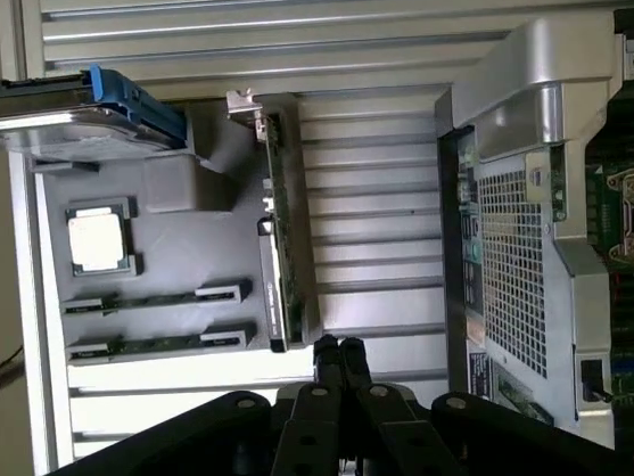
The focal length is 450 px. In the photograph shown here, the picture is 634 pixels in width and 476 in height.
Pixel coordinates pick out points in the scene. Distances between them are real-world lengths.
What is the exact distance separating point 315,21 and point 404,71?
83 mm

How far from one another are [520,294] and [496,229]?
0.047 m

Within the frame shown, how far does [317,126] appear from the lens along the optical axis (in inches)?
14.48

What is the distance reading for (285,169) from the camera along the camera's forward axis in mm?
363

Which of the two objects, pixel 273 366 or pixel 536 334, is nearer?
pixel 536 334

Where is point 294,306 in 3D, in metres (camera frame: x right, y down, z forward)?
(-0.016, 0.049, 0.318)

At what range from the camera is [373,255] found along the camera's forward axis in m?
0.374

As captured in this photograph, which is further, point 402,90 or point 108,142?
point 402,90

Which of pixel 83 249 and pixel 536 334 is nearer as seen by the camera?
pixel 536 334

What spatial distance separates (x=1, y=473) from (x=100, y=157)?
135.0cm

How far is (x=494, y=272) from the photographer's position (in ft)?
0.975

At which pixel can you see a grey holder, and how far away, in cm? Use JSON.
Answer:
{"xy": [186, 188], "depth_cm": 22.6}

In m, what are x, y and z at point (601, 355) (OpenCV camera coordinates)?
(0.131, 0.054, 0.209)

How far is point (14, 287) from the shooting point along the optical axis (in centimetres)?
119.6

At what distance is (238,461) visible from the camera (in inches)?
3.90

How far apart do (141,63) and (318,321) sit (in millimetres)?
260

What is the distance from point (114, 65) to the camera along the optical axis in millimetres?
366

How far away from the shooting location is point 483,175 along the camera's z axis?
303 millimetres
